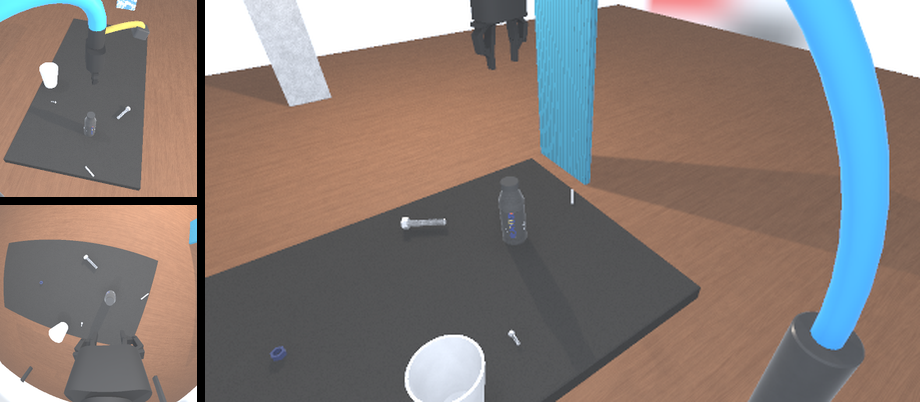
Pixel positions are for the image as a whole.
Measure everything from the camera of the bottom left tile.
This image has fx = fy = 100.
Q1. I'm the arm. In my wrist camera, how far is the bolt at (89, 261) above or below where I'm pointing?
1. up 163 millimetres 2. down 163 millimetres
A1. 1.

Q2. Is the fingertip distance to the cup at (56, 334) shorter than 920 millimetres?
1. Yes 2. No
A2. 1.

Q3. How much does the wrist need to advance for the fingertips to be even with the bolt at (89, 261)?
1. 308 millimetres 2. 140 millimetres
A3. 1.

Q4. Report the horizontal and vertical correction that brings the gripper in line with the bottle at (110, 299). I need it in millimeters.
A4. right 0 millimetres / up 14 millimetres

